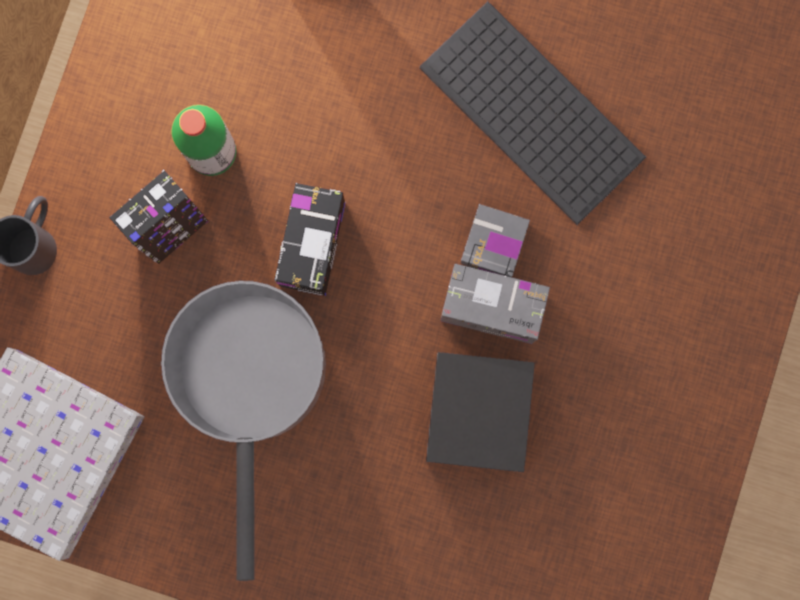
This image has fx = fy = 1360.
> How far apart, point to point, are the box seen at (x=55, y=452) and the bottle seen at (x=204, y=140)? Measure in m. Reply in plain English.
Straight-line distance, the box seen at (x=55, y=452) to the bottle seen at (x=204, y=140): 0.44 m.
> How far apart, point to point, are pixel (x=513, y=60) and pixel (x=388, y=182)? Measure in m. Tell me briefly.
Straight-line distance, pixel (x=513, y=60) to pixel (x=388, y=182): 0.24 m.
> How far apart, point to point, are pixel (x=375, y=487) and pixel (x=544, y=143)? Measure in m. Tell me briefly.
Straight-line distance, pixel (x=375, y=487) to pixel (x=544, y=143): 0.51 m.
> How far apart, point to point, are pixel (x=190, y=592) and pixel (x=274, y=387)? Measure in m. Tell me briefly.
Straight-line distance, pixel (x=190, y=592) to pixel (x=274, y=387): 0.29 m.
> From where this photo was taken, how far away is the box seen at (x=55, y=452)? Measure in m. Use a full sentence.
The box seen at (x=55, y=452) lies at roughly 1.73 m from the camera.
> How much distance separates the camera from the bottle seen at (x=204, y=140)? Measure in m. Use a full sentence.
Relative to the camera, the bottle seen at (x=204, y=140) sits at a depth of 1.69 m.
